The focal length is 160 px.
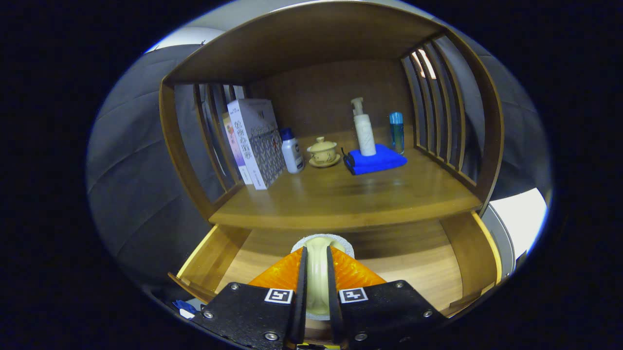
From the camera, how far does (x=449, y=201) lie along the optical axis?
18.8cm

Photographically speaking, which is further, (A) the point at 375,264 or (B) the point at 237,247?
(B) the point at 237,247

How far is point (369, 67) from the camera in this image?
33.8 cm

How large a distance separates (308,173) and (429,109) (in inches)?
14.75

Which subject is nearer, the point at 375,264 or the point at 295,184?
the point at 375,264

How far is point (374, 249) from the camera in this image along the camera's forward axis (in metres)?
0.268

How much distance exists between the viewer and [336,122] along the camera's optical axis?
456 millimetres

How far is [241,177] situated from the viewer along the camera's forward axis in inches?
16.30

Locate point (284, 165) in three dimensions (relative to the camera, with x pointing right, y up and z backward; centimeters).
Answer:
(-9.4, 5.5, -47.4)

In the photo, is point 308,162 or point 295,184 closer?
point 295,184

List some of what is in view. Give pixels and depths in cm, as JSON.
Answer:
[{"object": "blue bottle", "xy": [396, 131], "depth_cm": 35.6}, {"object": "saucer", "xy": [325, 165], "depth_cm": 40.7}, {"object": "blue cap", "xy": [287, 134], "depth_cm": 37.8}, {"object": "pump bottle", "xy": [363, 129], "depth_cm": 38.0}, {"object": "wooden drawer", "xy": [418, 264], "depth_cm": 20.2}, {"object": "blue cloth", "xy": [377, 159], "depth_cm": 35.0}]

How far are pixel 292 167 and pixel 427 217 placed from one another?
331 millimetres

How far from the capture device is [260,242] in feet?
1.132

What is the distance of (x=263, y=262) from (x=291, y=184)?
214mm

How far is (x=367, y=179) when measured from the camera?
0.318 meters

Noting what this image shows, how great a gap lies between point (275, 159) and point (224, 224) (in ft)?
0.782

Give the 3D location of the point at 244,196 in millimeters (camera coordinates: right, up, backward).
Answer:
(-175, -41, -360)

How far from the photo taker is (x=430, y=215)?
0.183m
